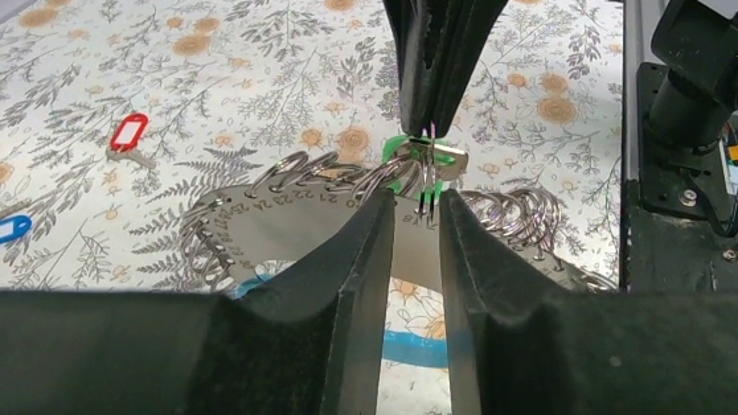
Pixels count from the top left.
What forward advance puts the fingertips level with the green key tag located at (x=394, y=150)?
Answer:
1.4 cm more.
